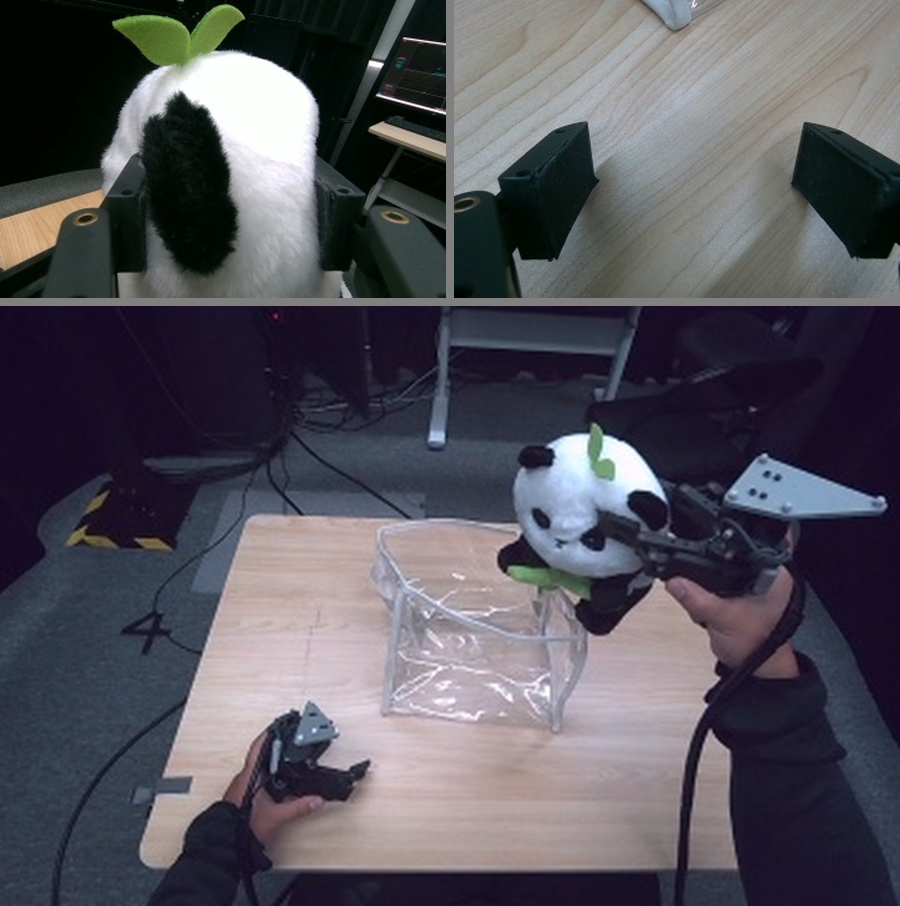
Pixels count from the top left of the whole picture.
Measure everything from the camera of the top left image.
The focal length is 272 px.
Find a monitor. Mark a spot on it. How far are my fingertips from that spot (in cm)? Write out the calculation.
Where the fingertips would meet: at (220, 163), depth ≈ 11.2 cm
Monitor: at (430, 76), depth ≈ 140.8 cm
Ahead = object depth − fingertip depth = 140.8 − 11.2 = 129.6 cm
Right of the fingertips ≈ 120.3 cm
Down from the fingertips ≈ -38.1 cm
Straight-line distance = √(ahead² + right² + down²) = √(129.6² + 120.3² + (-38.1)²) = 180.9 cm
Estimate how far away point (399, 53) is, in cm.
148.1
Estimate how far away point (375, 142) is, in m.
1.775
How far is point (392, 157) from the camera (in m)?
1.576
